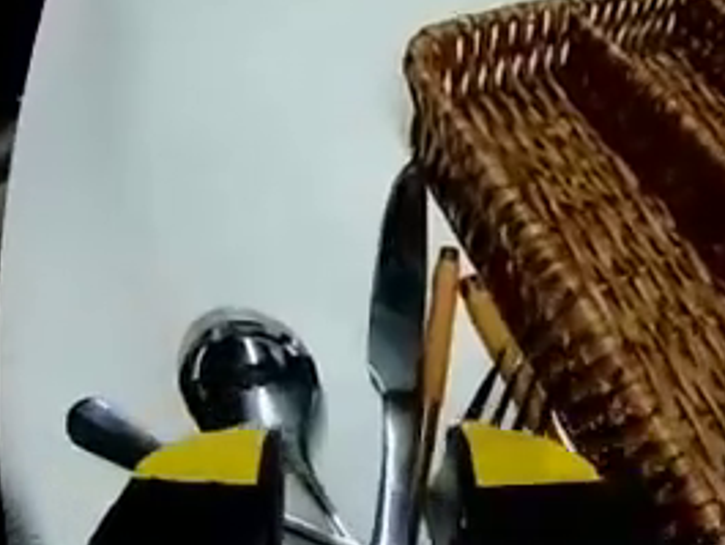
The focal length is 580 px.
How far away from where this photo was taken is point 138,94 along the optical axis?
0.297 meters

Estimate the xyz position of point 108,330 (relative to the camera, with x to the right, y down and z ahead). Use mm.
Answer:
(-101, 26, 217)

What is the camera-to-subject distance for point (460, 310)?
0.210 metres

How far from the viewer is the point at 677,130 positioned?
19.6 centimetres

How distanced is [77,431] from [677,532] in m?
0.193

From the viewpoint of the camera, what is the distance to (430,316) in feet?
0.677

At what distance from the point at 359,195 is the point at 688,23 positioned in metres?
0.203

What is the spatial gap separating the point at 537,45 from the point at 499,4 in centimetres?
9.1

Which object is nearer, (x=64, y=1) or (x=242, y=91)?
(x=242, y=91)

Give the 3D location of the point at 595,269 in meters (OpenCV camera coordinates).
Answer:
(0.088, 0.001, 0.208)

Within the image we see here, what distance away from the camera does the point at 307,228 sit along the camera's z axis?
23.7 cm

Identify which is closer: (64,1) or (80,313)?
(80,313)

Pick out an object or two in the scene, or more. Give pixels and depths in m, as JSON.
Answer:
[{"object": "long silver table knife", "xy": [392, 477], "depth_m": 0.176}]

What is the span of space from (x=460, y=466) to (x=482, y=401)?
9.7 cm

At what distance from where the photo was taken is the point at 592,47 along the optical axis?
0.746 feet

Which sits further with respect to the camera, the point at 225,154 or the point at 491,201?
the point at 225,154

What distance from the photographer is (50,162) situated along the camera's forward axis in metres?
0.273

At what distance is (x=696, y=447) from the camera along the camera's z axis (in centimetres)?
16.5
